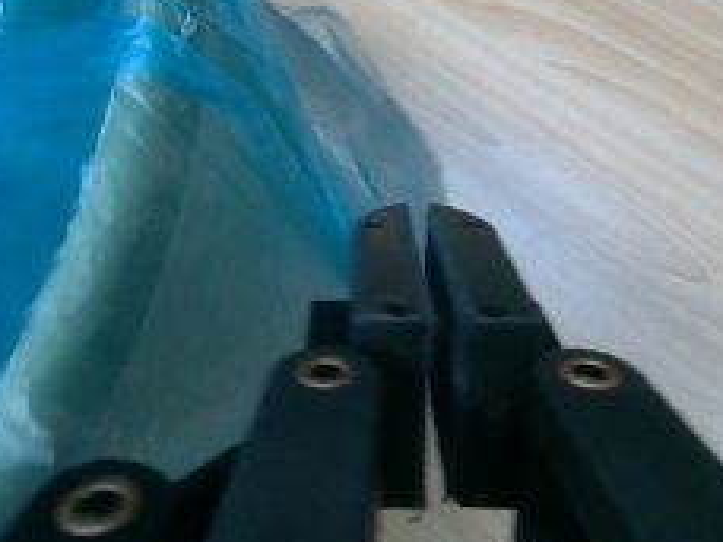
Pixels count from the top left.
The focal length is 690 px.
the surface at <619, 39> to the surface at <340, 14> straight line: 0.133 metres.
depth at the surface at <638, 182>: 0.277 metres.
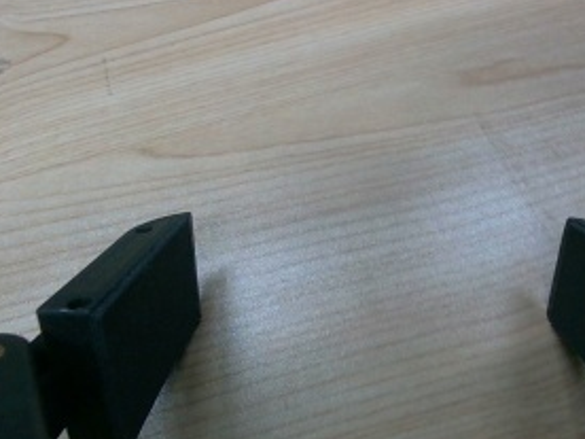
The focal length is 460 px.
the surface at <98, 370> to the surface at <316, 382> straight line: 0.045 metres.
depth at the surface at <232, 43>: 0.141 metres.
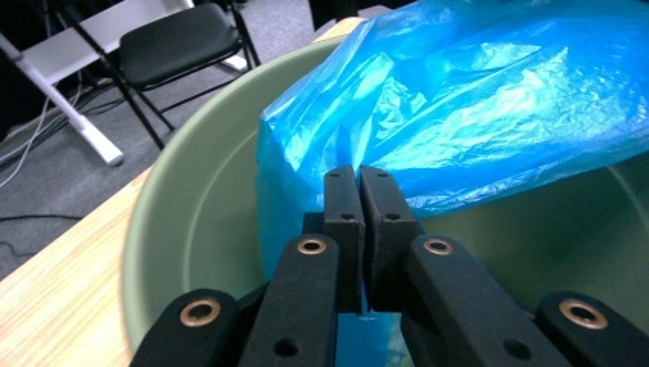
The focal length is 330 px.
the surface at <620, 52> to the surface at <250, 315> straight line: 0.149 metres.
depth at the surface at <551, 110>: 0.111 metres.
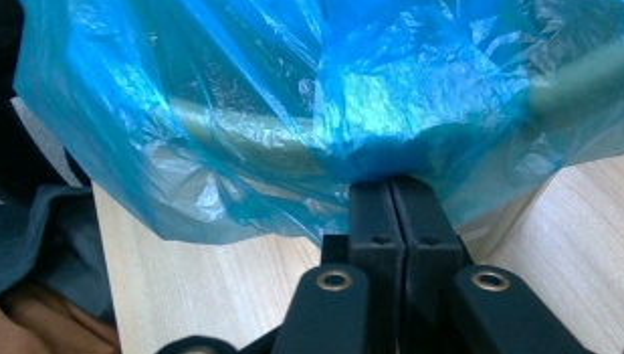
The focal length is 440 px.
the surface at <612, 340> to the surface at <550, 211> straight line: 0.080 metres.
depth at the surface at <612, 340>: 0.222 metres.
